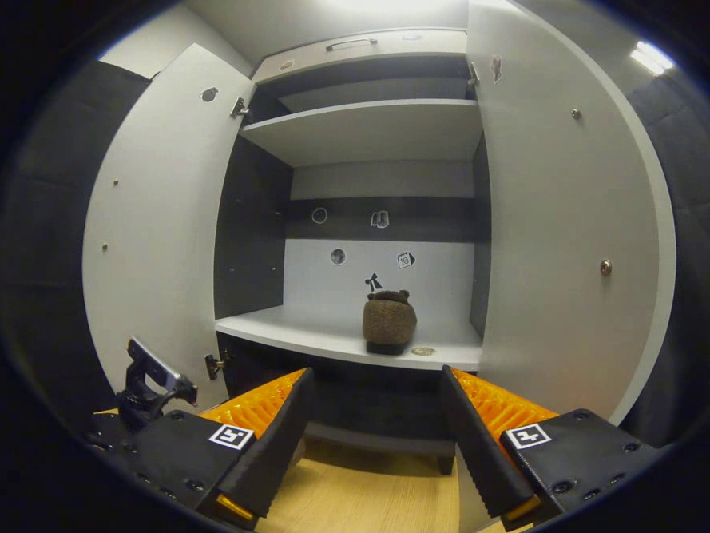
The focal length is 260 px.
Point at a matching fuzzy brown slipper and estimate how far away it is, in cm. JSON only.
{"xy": [389, 323], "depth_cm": 35.7}
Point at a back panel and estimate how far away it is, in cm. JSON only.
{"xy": [378, 263], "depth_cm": 66.1}
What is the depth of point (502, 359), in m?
0.24
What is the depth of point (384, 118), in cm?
42.8
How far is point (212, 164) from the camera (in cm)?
38.0
